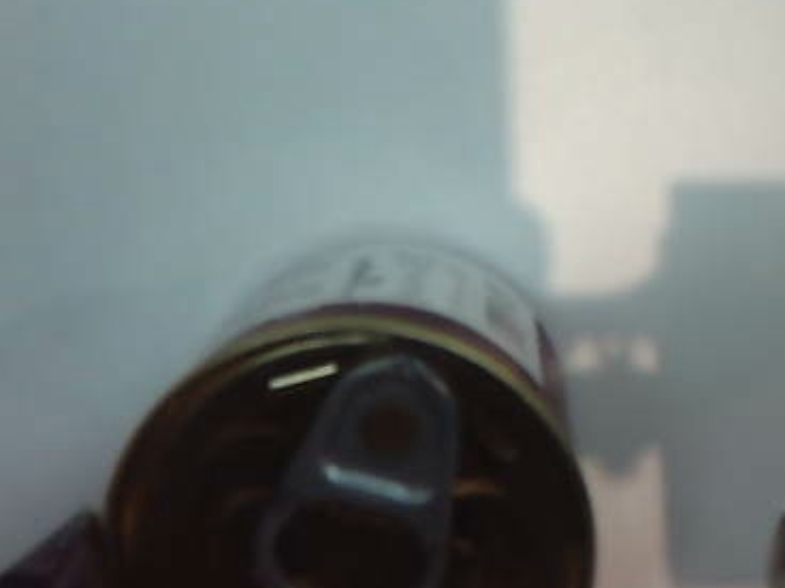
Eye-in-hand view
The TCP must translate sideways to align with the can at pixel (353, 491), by one centimetre to the left.
